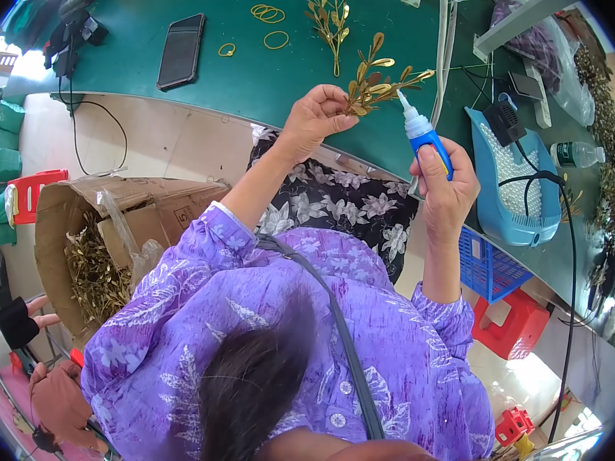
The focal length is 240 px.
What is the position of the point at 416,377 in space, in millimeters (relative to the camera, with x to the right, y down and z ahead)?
(100, 133, 168)

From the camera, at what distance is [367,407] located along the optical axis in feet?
0.474

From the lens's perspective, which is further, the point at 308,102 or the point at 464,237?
the point at 464,237

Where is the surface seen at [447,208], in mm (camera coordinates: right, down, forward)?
(130, -21, 191)

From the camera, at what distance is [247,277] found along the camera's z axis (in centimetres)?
20.5

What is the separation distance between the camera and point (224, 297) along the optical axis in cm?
18.6

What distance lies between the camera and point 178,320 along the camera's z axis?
6.07 inches

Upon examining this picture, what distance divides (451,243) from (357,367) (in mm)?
159

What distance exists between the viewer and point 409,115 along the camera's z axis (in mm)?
192

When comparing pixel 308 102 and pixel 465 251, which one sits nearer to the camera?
pixel 308 102

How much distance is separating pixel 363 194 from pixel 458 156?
1.519 ft

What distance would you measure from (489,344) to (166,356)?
1660 mm

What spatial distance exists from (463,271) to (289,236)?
1.044 metres

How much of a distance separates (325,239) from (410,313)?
0.656 feet

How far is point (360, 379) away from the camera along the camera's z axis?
0.550 feet

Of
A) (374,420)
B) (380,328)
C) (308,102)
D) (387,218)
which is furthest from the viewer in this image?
(387,218)

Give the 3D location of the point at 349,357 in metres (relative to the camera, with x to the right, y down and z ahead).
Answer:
(0.038, 0.113, 0.187)

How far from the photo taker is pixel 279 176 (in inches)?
11.90

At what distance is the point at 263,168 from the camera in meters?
0.288

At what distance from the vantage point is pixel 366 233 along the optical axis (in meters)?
0.514

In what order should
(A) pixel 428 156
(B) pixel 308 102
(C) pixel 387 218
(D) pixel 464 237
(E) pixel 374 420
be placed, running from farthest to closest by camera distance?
1. (D) pixel 464 237
2. (C) pixel 387 218
3. (B) pixel 308 102
4. (A) pixel 428 156
5. (E) pixel 374 420

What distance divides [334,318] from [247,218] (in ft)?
0.561

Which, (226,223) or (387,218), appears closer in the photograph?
(226,223)
